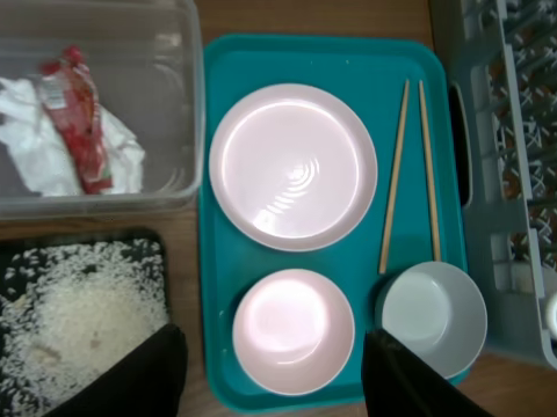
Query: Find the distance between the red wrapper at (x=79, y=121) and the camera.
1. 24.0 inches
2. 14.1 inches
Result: 2
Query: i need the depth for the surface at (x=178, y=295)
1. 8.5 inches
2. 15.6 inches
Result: 2
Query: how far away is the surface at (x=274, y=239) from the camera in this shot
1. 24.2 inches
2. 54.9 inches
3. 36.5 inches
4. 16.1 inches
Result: 4
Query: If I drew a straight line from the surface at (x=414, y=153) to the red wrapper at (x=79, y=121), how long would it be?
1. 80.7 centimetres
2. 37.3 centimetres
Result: 2
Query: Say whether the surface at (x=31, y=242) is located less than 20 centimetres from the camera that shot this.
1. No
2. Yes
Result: 1
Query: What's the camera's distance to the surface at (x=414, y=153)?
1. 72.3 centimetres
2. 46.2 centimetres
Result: 2
